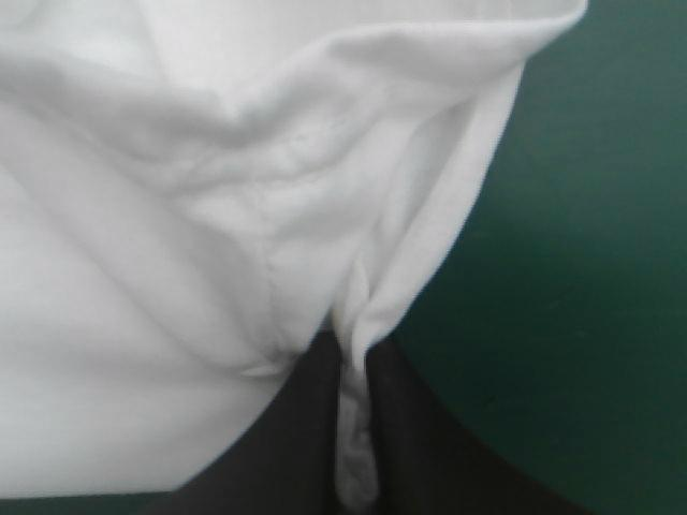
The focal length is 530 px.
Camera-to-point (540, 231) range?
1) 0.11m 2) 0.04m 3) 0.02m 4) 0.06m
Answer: 1) 0.11m
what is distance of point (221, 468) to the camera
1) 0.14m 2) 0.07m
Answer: 2) 0.07m
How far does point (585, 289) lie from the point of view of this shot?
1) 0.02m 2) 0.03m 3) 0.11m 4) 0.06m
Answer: 3) 0.11m
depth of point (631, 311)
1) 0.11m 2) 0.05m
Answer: 1) 0.11m
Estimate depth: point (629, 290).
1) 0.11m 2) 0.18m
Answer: 1) 0.11m
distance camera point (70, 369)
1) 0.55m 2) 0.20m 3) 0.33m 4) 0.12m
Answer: 4) 0.12m
